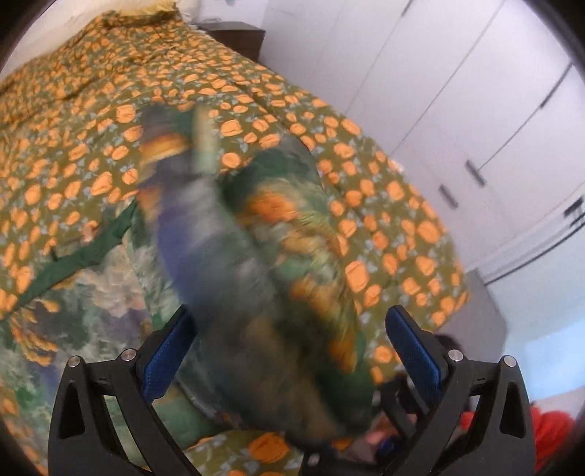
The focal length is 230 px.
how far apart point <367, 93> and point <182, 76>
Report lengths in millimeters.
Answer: 1009 mm
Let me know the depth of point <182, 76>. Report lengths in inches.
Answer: 19.6 in
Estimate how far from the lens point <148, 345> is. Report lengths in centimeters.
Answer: 7.0 cm
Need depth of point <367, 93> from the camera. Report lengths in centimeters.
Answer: 104.2 cm
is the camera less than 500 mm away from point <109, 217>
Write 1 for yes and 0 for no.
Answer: 1
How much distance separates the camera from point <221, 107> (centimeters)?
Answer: 45.0 cm
